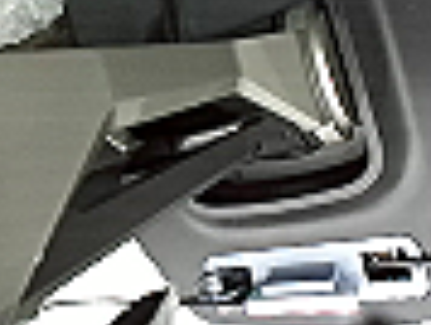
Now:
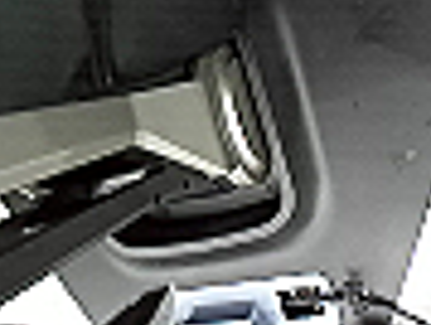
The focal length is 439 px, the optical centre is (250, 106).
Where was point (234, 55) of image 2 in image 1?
[321, 10]
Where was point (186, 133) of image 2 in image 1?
[285, 83]
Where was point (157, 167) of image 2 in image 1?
[254, 118]
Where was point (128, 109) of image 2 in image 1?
[230, 55]
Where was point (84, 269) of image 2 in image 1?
[163, 231]
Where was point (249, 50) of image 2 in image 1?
[334, 5]
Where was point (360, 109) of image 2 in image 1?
out of view
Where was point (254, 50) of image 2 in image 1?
[338, 6]
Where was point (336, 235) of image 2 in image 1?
[427, 198]
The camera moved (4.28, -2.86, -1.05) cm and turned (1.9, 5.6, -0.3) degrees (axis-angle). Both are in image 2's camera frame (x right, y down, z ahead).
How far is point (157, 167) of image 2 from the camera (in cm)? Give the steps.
In image 1: (254, 118)
Lens distortion: small
With the camera's turn undone = (254, 118) rotated by (-1.9, -5.6, 0.3) degrees = (211, 133)
Disparity in x = 211 − 157 = 54 px
Pixels from centre = 211 − 250 = -39 px
Depth = (focal length × move right − pixels from centre × move ahead) / disparity = (439 × 4.28 − (-39) × (-1.05)) / 54 = (1878.92 − 40.95) / 54 = 1837.97 / 54 = 34.0 cm
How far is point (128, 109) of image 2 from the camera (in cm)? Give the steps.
In image 1: (230, 55)
Lens distortion: small
With the camera's turn undone = (230, 55) rotated by (-1.9, -5.6, 0.3) degrees = (187, 69)
Disparity in x = 187 − 128 = 59 px
Pixels from centre = 187 − 250 = -63 px
Depth = (focal length × move right − pixels from centre × move ahead) / disparity = (439 × 4.28 − (-63) × (-1.05)) / 59 = (1878.92 − 66.15) / 59 = 1812.77 / 59 = 30.7 cm
